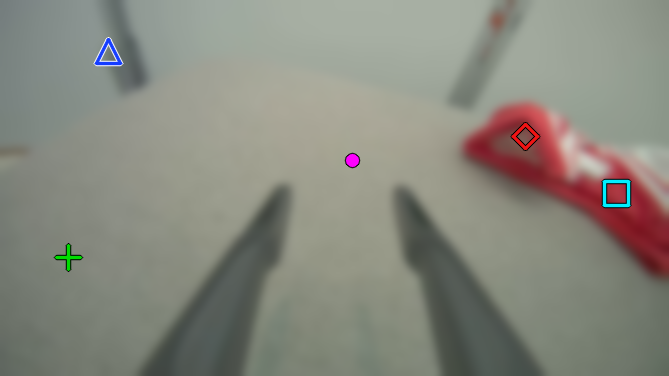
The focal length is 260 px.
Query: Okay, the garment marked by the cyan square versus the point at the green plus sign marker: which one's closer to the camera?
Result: the point at the green plus sign marker
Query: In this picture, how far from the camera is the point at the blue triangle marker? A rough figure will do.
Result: approx. 64 cm
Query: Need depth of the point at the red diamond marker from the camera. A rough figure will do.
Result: approx. 23 cm
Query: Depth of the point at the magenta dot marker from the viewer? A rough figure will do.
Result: approx. 24 cm
